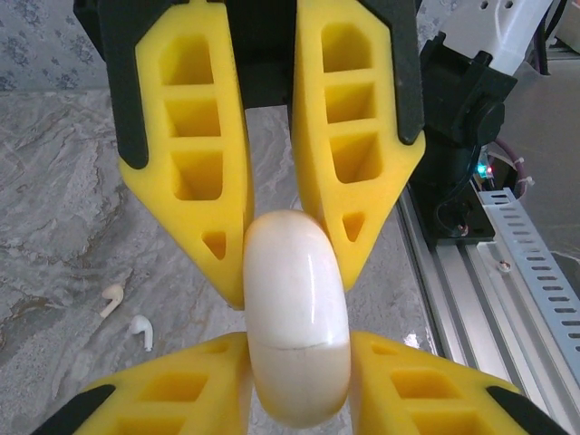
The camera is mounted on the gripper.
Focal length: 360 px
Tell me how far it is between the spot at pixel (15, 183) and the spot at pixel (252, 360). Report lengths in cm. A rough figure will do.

50 centimeters

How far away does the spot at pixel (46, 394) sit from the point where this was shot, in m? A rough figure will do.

0.27 meters

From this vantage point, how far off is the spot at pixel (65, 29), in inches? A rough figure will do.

23 inches

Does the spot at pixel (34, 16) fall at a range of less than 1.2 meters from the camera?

yes

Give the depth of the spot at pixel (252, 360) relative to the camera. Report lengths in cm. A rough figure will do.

7 centimeters

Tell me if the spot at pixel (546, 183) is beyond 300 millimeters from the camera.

yes

